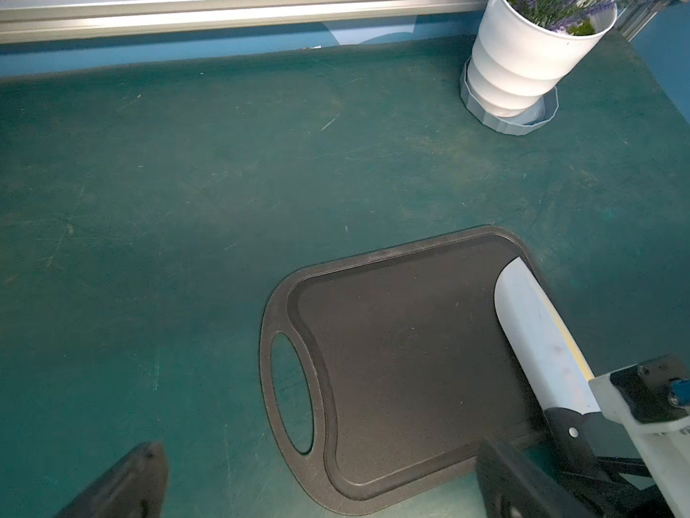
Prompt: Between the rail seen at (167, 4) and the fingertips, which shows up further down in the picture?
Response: The fingertips are further down in the picture.

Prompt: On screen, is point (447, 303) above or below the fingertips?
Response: In the photo, point (447, 303) is above the fingertips.

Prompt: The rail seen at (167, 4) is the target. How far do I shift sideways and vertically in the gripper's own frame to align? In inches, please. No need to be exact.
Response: Move 6 inches to the left and 6 inches up.

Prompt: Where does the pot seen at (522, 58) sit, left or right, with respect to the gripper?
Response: Right.

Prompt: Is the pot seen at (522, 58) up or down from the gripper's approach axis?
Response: In the gripper's own frame, the vertical direction toward the pot seen at (522, 58) is up.

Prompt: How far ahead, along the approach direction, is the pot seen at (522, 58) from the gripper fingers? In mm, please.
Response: Looks like 330 millimeters.

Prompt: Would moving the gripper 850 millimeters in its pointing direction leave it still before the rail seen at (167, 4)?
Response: nope

